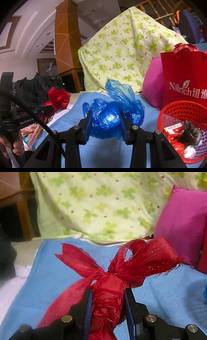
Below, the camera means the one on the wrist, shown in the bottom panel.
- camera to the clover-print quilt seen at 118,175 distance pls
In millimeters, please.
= 945
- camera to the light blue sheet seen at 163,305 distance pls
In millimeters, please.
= 378
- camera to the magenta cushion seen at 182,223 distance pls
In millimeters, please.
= 528
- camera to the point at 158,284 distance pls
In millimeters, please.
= 471
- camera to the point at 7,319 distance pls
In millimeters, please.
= 366
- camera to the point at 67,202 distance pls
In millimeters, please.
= 941
